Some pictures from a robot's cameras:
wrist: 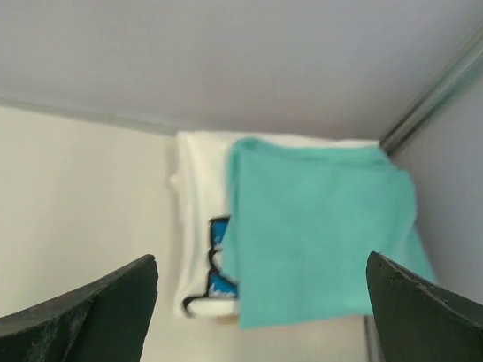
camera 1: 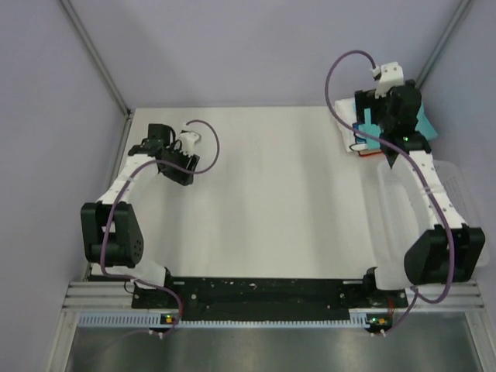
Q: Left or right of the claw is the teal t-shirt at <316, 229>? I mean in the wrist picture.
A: Right.
